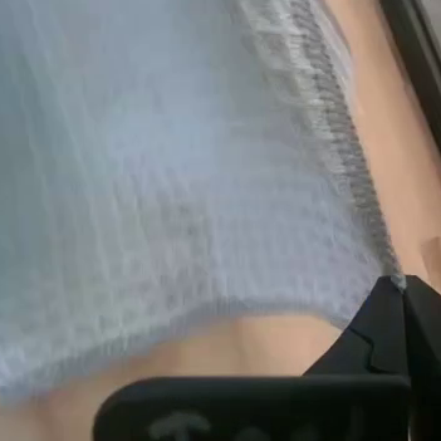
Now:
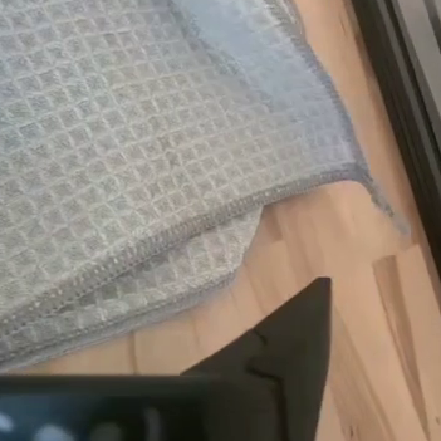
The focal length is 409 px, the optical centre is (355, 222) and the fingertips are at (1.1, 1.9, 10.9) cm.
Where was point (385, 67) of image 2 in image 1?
[420, 75]
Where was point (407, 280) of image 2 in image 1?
out of view
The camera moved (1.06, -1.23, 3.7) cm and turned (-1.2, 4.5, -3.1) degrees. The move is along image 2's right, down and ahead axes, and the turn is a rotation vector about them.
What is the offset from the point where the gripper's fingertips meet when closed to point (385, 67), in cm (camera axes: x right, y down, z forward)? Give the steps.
Match in image 1: (420, 75)
Lens distortion: small, but the point shifts too little to triangulate reliably
Estimated depth ≈ 25.4 cm
Right of the camera = (x - centre x) * depth / focal length = (385 - 355) * 25.4 / 409 = 1.9 cm
Down from the camera = (y - centre y) * depth / focal length = (67 - 222) * 25.4 / 409 = -9.6 cm
From the fingertips = (right, down, depth) - fingertips = (1.9, -9.6, 25.4) - (1.1, 1.9, 10.9) = (0.8, -11.5, 14.5) cm
Between the fingers? no
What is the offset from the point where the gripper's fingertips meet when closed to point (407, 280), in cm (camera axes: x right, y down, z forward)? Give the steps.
Match in image 1: out of view, so can't triangulate
Estimated depth ≈ 23.9 cm
Right of the camera = (x - centre x) * depth / focal length = (407 - 355) * 23.9 / 409 = 3.0 cm
Down from the camera = (y - centre y) * depth / focal length = (280 - 222) * 23.9 / 409 = 3.4 cm
From the fingertips = (right, down, depth) - fingertips = (3.0, 3.4, 23.9) - (1.1, 1.9, 10.9) = (1.9, 1.5, 13.0) cm
Between the fingers? no
